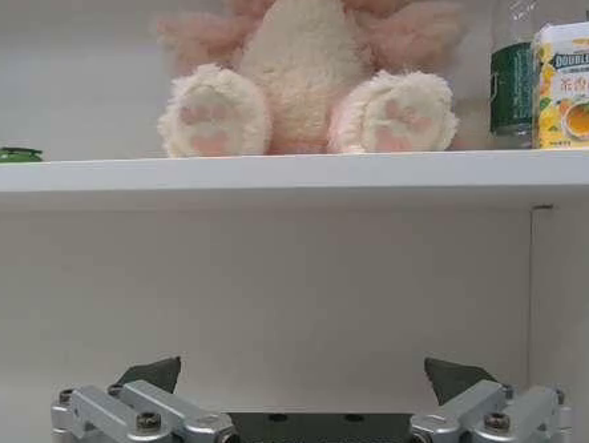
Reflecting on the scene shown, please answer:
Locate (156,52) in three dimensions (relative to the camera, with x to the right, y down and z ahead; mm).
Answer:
(-146, -178, 553)

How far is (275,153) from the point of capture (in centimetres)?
39.6

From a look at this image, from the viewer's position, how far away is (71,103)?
1.863 feet

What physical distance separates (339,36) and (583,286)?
0.832ft

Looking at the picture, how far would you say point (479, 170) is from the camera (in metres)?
0.27

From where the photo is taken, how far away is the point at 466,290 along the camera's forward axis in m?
0.50

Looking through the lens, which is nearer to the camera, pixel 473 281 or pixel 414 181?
pixel 414 181

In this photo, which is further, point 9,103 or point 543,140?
point 9,103

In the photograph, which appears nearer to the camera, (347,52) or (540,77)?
(540,77)

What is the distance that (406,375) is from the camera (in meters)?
0.50

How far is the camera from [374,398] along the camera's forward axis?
1.662 feet

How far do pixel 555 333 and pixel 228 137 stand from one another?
298 millimetres

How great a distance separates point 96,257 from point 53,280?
0.06m

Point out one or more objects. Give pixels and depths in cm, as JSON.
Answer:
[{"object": "Doublemint box", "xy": [577, 84], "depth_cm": 30.5}]

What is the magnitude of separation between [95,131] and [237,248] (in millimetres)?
203

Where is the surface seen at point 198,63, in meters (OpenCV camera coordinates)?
(-0.079, -0.130, 0.434)

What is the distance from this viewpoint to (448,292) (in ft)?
1.64

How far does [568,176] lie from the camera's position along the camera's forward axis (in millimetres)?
262
